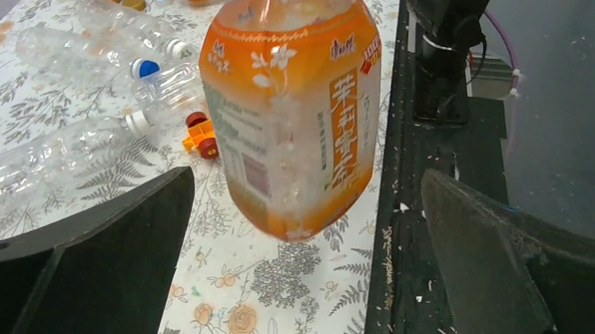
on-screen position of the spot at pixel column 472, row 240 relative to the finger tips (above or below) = Below
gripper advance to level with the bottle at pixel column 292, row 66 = 0.055 meters
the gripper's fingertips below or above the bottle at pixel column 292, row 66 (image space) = Below
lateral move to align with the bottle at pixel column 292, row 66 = Left by 0.008 meters
